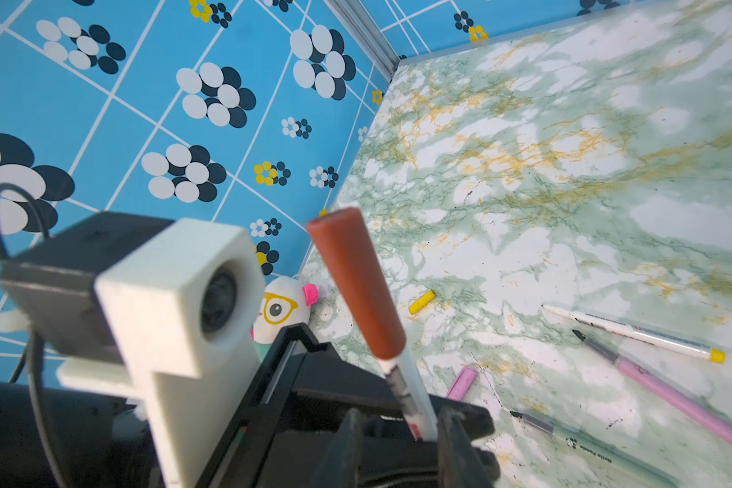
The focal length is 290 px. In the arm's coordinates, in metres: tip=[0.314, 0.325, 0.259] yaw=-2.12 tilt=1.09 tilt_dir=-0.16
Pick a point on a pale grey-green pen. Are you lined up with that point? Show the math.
Pale grey-green pen: pixel (565, 436)
Where the gripper would land if it went straight down: (408, 426)
Error right in the picture ≈ 0.013 m
Error up in the picture ≈ -0.004 m
Picture right, in the arm's axes = (cos(yaw), sin(yaw)) = (cos(-2.12), sin(-2.12)) = (-0.522, -0.853)
Picture up, in the arm's axes = (-sin(yaw), cos(yaw)) = (0.853, -0.522)
Move = error right * picture right + error up * picture up = 0.013 * (-0.522, -0.853) + (-0.004) * (0.853, -0.522) = (-0.010, -0.009) m
Target = tip + move = (0.314, 0.325) + (-0.010, -0.009) = (0.304, 0.316) m
Length of the move = sqrt((-0.010)^2 + (-0.009)^2) = 0.013 m
Lined up (within 0.02 m)? 0.013 < 0.02, so yes
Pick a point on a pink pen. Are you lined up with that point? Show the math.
Pink pen: pixel (703, 416)
Where the gripper would land if it went straight down: (408, 426)
Error right in the picture ≈ 0.106 m
Error up in the picture ≈ 0.010 m
Picture right, in the arm's axes = (cos(yaw), sin(yaw)) = (cos(-2.12), sin(-2.12)) = (-0.522, -0.853)
Picture up, in the arm's axes = (-sin(yaw), cos(yaw)) = (0.853, -0.522)
Move = error right * picture right + error up * picture up = 0.106 * (-0.522, -0.853) + 0.010 * (0.853, -0.522) = (-0.047, -0.096) m
Target = tip + move = (0.314, 0.325) + (-0.047, -0.096) = (0.267, 0.229) m
Length of the move = sqrt((-0.047)^2 + (-0.096)^2) = 0.107 m
Lined up (within 0.02 m)? 0.107 >= 0.02, so no
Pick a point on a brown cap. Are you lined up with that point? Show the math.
Brown cap: pixel (337, 231)
Where the gripper would land if it went straight down: (408, 426)
Error right in the picture ≈ 0.023 m, after correcting for the viewing angle (in raw pixels, the point is left of the landing spot)
Error up in the picture ≈ 0.034 m
Picture right, in the arm's axes = (cos(yaw), sin(yaw)) = (cos(-2.12), sin(-2.12)) = (-0.522, -0.853)
Picture up, in the arm's axes = (-sin(yaw), cos(yaw)) = (0.853, -0.522)
Move = error right * picture right + error up * picture up = 0.023 * (-0.522, -0.853) + 0.034 * (0.853, -0.522) = (0.017, -0.037) m
Target = tip + move = (0.314, 0.325) + (0.017, -0.037) = (0.331, 0.288) m
Length of the move = sqrt(0.017^2 + (-0.037)^2) = 0.041 m
Lined up (within 0.02 m)? 0.041 >= 0.02, so no
